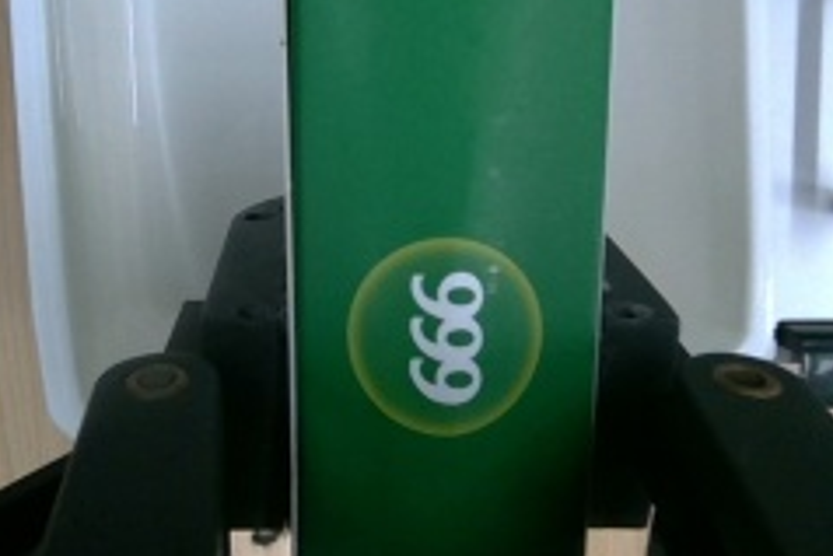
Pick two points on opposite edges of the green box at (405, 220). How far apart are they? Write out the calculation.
True span ≈ 2.7 cm
Endpoints: (292, 220), (600, 220)
Span in pixels = 600 - 292 = 308 px
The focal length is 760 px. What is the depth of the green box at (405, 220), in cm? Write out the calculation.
Distance = focal length * true span / span in pixels = 760 * 2.7 / 308 = 6.7 cm
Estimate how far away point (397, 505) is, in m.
0.071
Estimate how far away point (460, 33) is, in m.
0.064
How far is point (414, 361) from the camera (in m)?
0.069
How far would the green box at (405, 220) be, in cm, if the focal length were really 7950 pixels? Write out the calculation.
Distance = focal length * true span / span in pixels = 7950 * 2.7 / 308 = 69.7 cm
